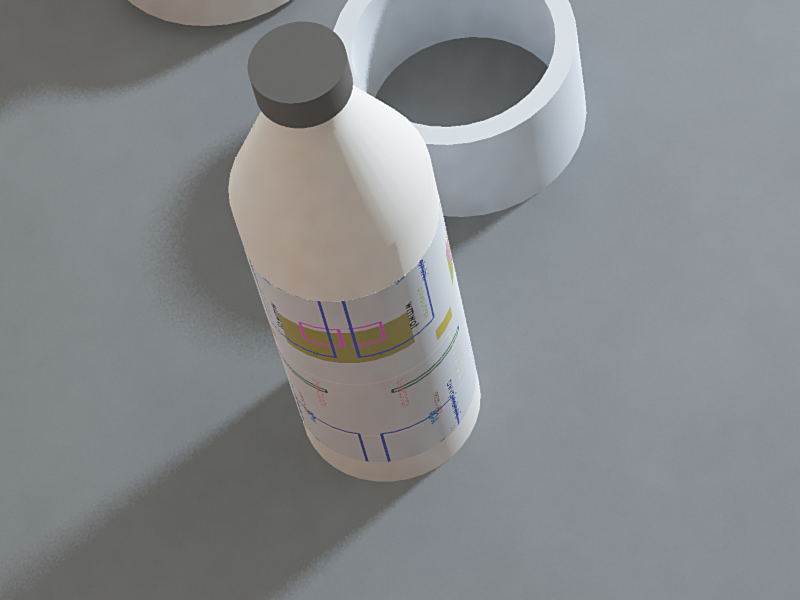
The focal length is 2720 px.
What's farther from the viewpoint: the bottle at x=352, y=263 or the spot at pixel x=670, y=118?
The spot at pixel x=670, y=118

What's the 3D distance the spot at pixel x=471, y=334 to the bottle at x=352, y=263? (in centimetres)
15.7 centimetres

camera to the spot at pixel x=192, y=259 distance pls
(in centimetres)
102.8 centimetres

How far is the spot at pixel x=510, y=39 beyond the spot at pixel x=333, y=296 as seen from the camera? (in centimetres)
19.9 centimetres

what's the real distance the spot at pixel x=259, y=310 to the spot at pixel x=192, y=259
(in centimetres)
3.6 centimetres

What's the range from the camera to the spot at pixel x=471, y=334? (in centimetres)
99.5 centimetres

